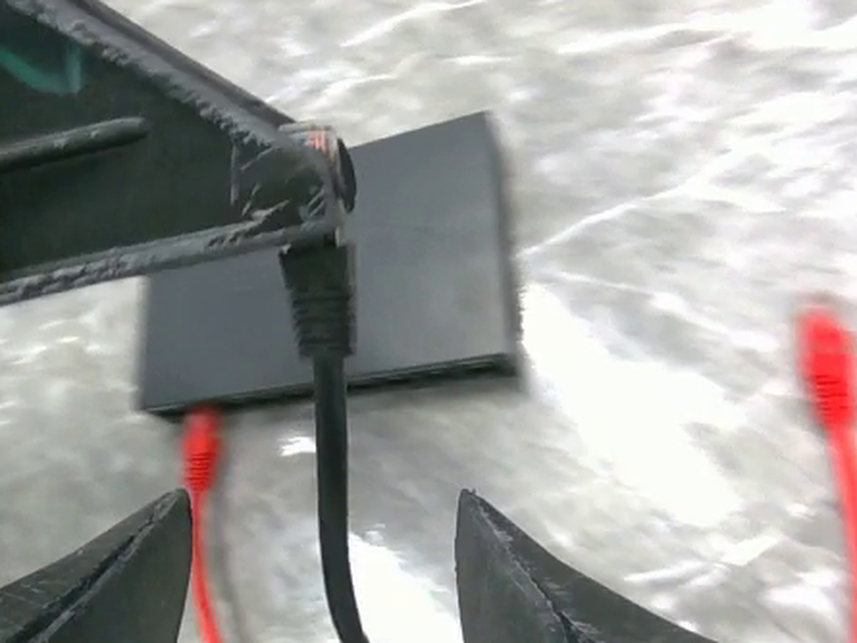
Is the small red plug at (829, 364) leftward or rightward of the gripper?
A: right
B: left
A: right
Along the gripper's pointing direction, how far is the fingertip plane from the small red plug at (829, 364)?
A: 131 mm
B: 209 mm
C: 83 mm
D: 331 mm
C: 83 mm
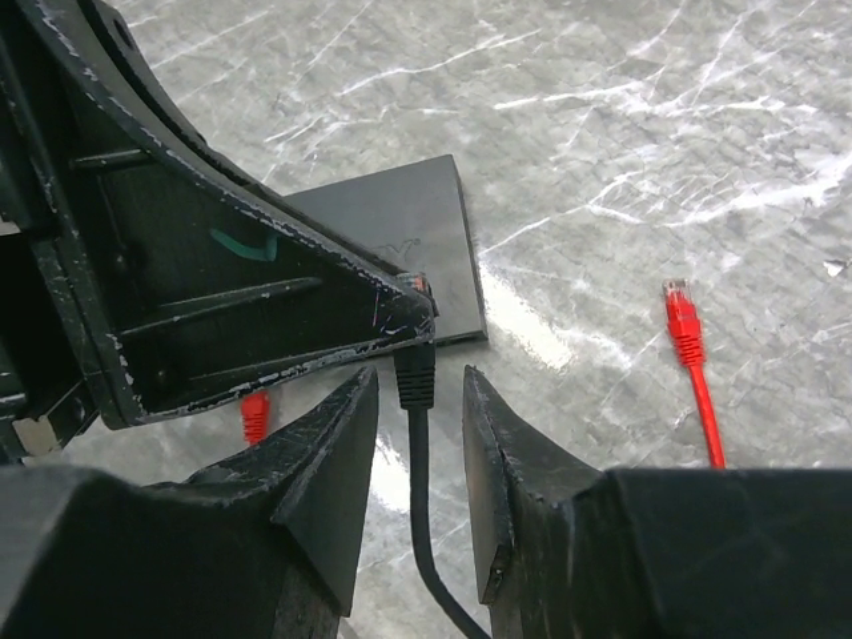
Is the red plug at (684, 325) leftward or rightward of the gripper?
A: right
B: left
A: right
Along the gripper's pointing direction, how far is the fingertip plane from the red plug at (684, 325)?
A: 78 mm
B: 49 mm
A: 78 mm
